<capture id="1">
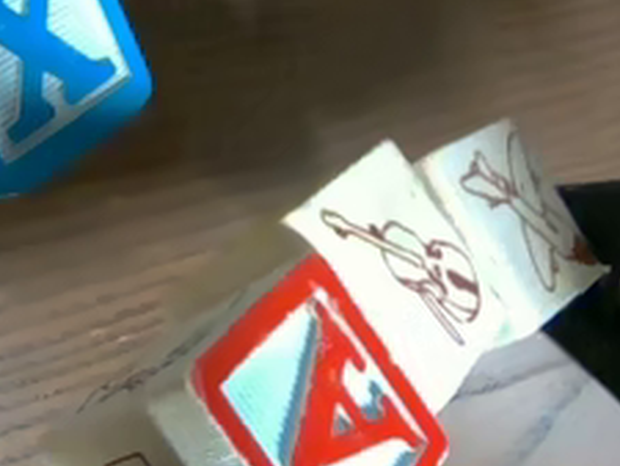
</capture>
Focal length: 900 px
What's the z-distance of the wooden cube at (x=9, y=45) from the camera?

Approximately 10.7 centimeters.

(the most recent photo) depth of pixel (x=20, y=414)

About 15.0 centimeters.

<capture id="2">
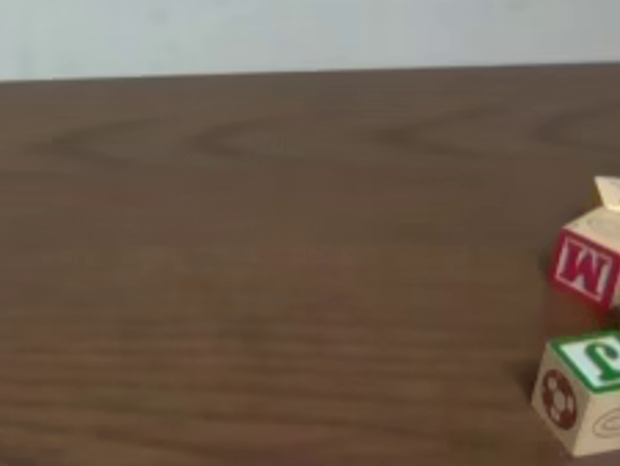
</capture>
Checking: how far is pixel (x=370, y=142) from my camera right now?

Estimated at 53.9 centimeters.

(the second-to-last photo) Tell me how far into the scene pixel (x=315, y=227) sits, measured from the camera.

That's 11.1 centimeters.

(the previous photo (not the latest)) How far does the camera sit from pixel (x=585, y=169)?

Around 27.2 centimeters.

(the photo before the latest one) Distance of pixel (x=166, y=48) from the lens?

16.1 centimeters or so.

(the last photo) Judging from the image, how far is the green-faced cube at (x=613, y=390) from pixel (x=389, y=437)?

Roughly 7.7 centimeters in a straight line.

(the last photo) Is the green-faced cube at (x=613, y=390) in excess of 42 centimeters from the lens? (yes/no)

No.

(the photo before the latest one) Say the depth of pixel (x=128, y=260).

Pixel (x=128, y=260) sits about 16.2 centimeters away.

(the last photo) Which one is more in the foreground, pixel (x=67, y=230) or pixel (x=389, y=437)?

Should be pixel (x=389, y=437).

